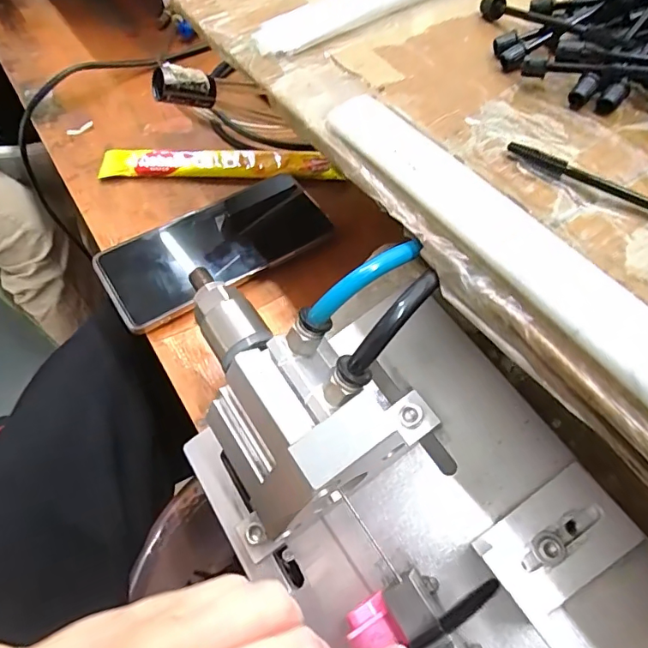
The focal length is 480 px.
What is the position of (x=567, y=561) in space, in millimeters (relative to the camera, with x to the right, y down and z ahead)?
(101, 98, 200)

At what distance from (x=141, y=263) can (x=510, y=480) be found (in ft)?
0.884

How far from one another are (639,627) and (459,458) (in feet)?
0.300

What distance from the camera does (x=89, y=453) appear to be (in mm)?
365

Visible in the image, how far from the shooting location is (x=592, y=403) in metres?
0.155

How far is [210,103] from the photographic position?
12.55 inches

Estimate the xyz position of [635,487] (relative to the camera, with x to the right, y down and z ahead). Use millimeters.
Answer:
(144, 75, 223)

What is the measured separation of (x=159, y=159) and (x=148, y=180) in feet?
0.063

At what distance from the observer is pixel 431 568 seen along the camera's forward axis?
21.6 cm

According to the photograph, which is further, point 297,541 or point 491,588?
point 297,541

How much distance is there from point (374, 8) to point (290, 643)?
0.313 m

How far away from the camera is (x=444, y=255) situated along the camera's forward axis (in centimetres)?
18.6

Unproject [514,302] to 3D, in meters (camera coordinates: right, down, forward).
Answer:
(0.067, -0.008, 0.170)

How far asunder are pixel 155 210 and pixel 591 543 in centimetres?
35.8

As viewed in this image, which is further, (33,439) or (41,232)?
(41,232)

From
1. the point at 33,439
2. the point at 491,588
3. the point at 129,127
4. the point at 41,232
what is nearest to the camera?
the point at 491,588

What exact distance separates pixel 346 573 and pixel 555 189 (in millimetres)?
195

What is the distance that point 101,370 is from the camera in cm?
38.7

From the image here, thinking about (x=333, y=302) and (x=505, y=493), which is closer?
(x=333, y=302)

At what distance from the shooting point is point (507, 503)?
21.7 centimetres

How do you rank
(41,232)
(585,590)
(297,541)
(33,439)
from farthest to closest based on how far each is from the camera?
(41,232) > (33,439) > (297,541) > (585,590)

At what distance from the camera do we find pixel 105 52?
513 millimetres

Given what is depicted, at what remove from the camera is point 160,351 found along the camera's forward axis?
0.317m
